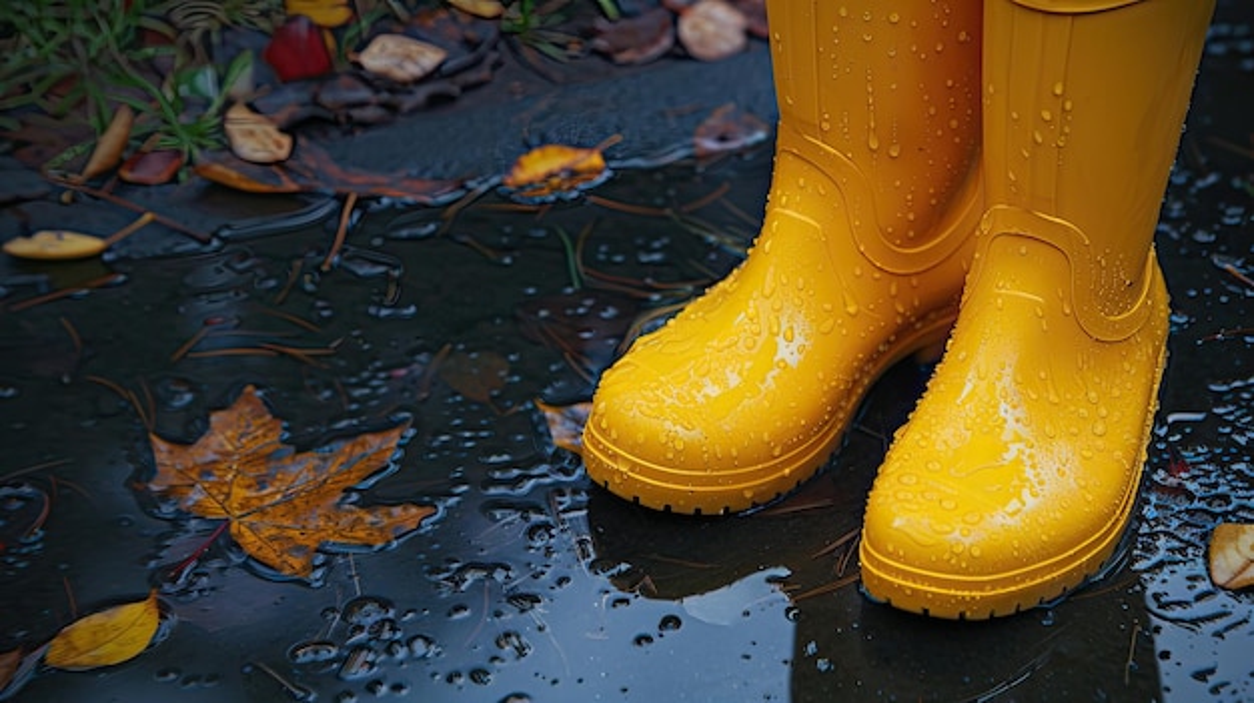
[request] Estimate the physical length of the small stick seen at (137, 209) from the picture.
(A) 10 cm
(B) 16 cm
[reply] A
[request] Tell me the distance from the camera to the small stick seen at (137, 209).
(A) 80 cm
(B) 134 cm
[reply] B
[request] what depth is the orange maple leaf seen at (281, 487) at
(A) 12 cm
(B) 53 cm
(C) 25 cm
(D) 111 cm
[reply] D
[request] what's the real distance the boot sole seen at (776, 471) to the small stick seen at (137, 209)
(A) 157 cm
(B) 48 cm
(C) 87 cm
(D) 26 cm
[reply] B
